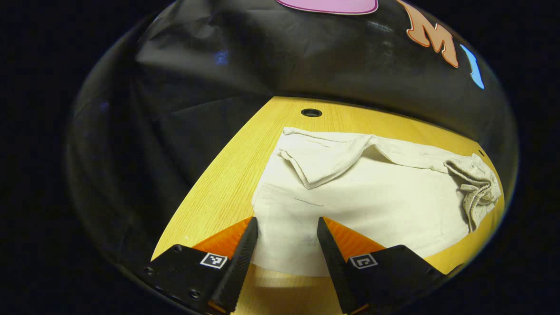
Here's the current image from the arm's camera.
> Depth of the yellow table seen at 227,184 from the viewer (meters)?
approx. 0.161 m
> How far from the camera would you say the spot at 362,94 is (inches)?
approx. 14.0 in
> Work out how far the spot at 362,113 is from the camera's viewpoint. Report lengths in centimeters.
approx. 33.9 cm
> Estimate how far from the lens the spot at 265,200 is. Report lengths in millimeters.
approx. 143 mm
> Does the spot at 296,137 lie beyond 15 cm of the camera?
yes
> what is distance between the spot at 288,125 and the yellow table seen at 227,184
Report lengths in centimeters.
approx. 16.9 cm
